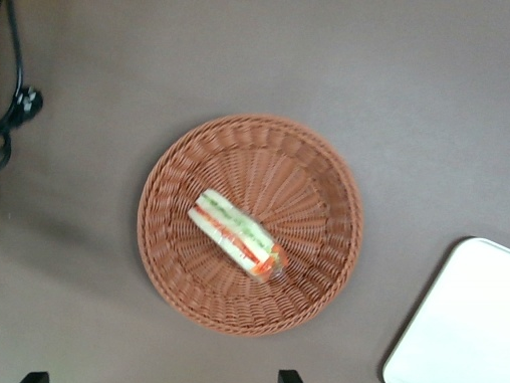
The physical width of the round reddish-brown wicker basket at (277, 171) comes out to two hundred ninety-one millimetres.
